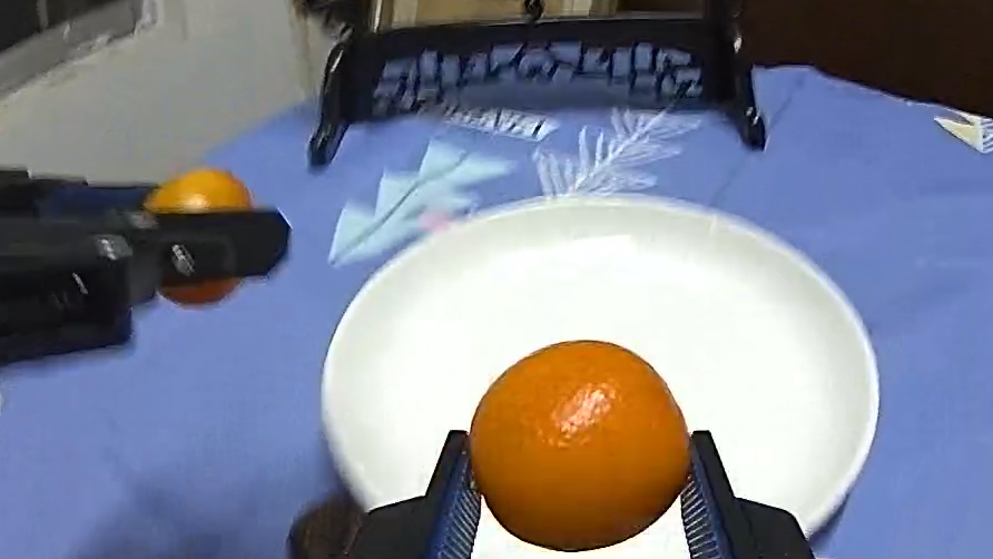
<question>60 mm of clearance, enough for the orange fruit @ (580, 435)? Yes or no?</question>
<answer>Yes.</answer>
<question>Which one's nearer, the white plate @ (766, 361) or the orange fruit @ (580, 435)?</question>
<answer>The orange fruit.</answer>
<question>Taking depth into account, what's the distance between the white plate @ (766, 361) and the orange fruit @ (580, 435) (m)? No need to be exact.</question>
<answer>0.26 m.</answer>
